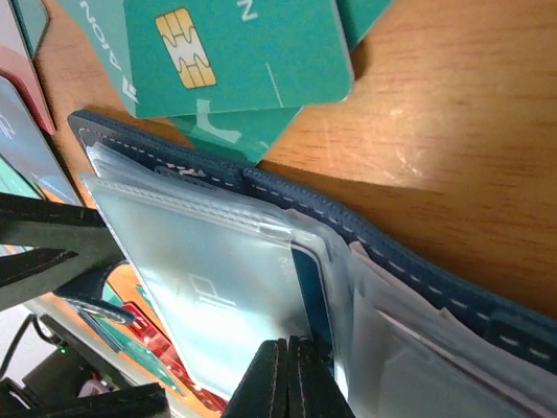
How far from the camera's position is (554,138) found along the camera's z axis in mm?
39

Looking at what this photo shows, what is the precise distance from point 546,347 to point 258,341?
67mm

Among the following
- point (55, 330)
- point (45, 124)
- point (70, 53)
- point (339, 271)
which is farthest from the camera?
point (55, 330)

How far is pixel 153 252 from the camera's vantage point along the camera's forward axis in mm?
98

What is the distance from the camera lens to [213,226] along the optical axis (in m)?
0.077

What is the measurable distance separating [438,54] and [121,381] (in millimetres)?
488

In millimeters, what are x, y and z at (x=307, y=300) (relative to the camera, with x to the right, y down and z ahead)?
(5, 17, 76)

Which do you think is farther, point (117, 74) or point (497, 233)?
point (117, 74)

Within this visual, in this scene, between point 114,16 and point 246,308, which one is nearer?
point 114,16

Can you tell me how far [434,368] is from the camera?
56 millimetres

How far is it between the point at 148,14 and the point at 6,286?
0.092m

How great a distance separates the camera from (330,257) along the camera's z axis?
2.52 inches

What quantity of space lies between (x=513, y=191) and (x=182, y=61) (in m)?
0.049

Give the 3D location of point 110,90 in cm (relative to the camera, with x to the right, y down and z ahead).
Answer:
(-3.5, -2.5, 8.6)

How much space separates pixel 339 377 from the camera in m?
0.082

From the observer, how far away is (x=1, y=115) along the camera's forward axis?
134mm

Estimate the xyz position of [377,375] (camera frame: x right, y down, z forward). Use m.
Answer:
(0.017, 0.028, 0.067)

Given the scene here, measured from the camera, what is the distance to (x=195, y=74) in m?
0.063

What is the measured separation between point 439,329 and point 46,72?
0.339 ft

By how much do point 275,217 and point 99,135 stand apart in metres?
0.053

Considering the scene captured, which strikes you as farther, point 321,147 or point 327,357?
point 327,357

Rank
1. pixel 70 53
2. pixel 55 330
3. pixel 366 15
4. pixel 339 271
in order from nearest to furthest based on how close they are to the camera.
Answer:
1. pixel 366 15
2. pixel 339 271
3. pixel 70 53
4. pixel 55 330

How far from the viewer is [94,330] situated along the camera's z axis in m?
0.358
